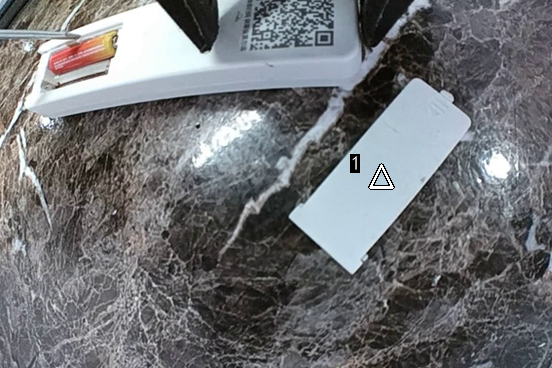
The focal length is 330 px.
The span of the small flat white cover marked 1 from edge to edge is 2.4 centimeters.
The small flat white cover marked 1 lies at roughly 9.7 centimeters from the camera.
